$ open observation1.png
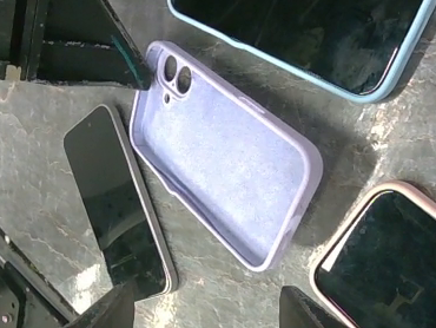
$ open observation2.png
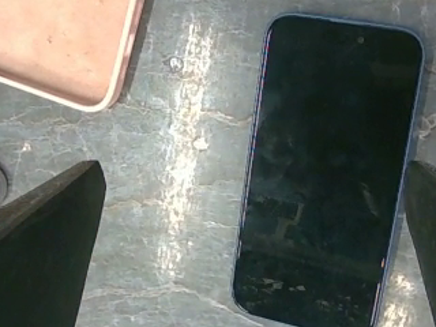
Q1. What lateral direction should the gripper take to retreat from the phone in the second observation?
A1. Left.

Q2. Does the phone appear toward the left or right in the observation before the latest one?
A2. Right.

